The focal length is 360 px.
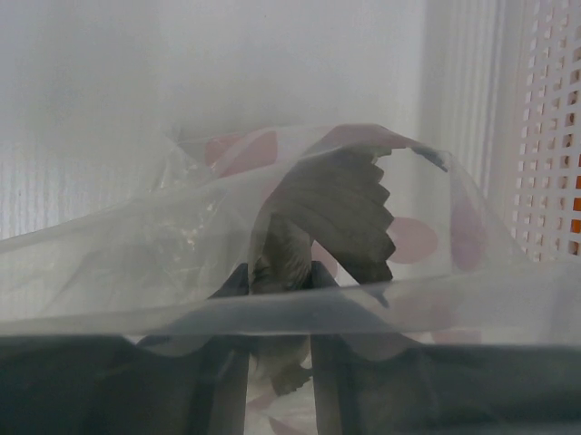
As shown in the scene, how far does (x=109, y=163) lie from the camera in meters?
0.20

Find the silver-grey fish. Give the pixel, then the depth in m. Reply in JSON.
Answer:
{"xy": [318, 205], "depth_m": 0.119}

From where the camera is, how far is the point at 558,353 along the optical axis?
34 millimetres

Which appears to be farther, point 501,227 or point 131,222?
point 501,227

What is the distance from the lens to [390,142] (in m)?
0.22

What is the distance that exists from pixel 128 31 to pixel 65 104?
5.3cm

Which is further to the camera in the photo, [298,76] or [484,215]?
[484,215]

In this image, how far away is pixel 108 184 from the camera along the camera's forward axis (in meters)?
0.20

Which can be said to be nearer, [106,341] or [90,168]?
[106,341]

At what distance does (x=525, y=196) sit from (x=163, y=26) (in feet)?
0.76

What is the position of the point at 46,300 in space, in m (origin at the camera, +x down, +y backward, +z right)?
(0.046, -0.202, -0.140)

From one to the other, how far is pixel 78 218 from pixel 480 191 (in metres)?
0.25

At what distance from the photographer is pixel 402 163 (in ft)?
0.75

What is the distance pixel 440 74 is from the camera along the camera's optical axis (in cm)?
22.8

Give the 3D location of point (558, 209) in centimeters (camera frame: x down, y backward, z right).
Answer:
(-0.5, -17.8, 13.6)

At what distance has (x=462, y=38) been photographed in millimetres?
228

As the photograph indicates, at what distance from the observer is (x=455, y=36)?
8.95 inches

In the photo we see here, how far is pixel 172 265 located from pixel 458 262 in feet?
0.60
